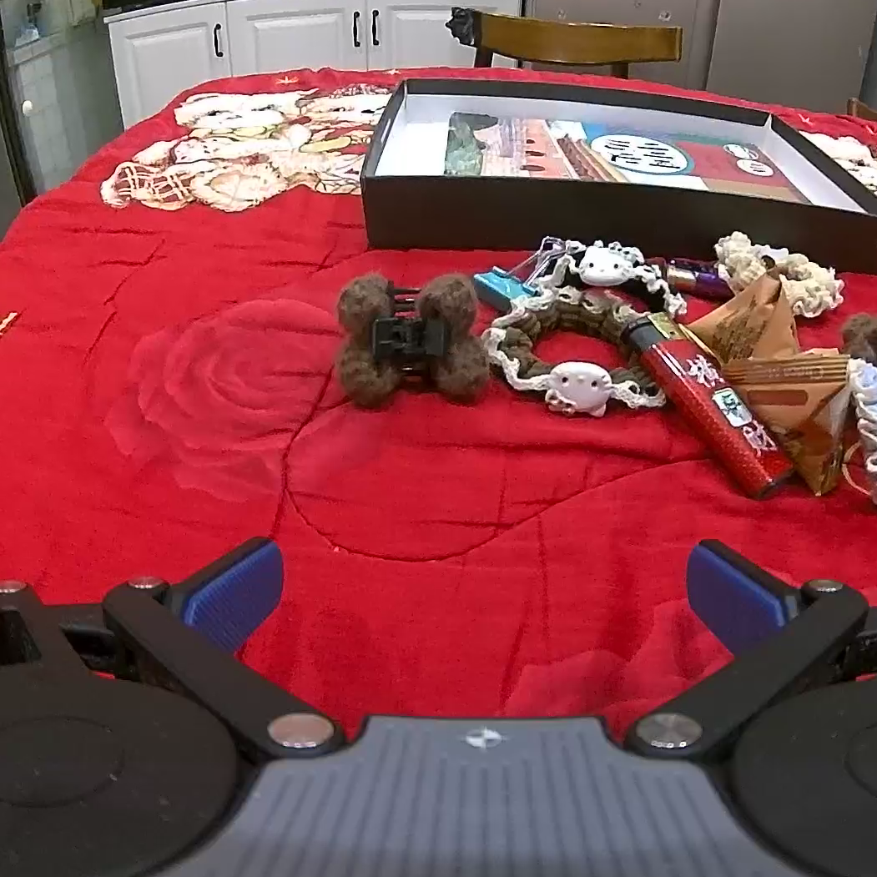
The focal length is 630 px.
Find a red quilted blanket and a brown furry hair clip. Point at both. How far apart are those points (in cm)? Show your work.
Red quilted blanket: at (123, 400), depth ≈ 22.5 cm
Brown furry hair clip: at (405, 335), depth ≈ 22.2 cm
Difference across the image ≈ 12.2 cm
Depth difference = 22.5 - 22.2 = 0.3 cm
Straight-line distance = sqrt(difference across the image^2 + depth difference^2) = sqrt(12.2^2 + 0.3^2) = 12.2 cm
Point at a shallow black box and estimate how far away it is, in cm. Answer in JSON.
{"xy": [410, 211], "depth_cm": 30.4}
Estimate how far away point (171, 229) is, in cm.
33.6
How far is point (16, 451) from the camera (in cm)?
20.0
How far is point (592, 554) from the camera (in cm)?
18.7
